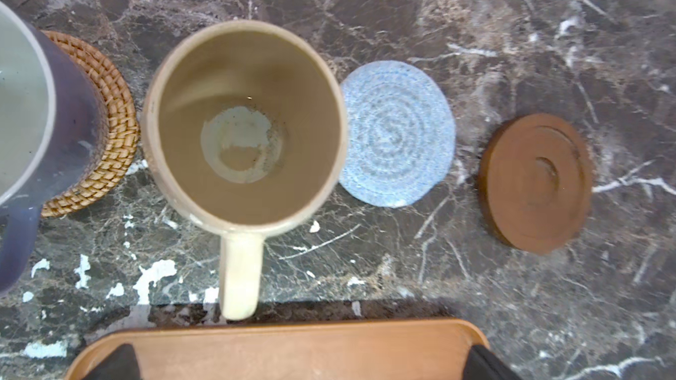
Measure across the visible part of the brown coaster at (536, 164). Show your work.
True span ≈ 10.8 cm
Opposite edges: (521, 249), (549, 115)
Span in the image = √((549 - 521)² + (249 - 115)²) = 137 px
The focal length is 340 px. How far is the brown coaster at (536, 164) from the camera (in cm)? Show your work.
Distance = focal length × true span / span in the image = 340 × 10.8 / 137 = 26.8 cm
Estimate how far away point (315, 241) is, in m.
0.25
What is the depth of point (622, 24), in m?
0.32
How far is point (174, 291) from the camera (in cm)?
23.2
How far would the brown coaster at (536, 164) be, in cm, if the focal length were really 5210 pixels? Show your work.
Distance = focal length × true span / span in the image = 5210 × 10.8 / 137 = 410.7 cm
